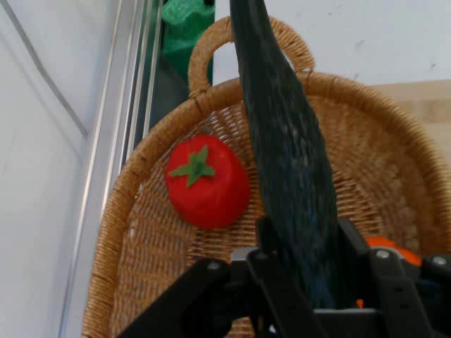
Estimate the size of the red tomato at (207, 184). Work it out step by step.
Real span: about 8.1 cm
Edges: (180, 144), (232, 222)
Span in the image = sqrt((232 - 180)^2 + (222 - 144)^2) = 94 px
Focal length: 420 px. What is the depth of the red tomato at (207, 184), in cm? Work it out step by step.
Distance = focal length * real span / span in the image = 420 * 8.1 / 94 = 36.2 cm
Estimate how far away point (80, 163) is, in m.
0.532
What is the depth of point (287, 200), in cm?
16.0
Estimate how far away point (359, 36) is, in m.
0.444
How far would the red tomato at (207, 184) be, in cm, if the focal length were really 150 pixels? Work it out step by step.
Distance = focal length * real span / span in the image = 150 * 8.1 / 94 = 12.9 cm
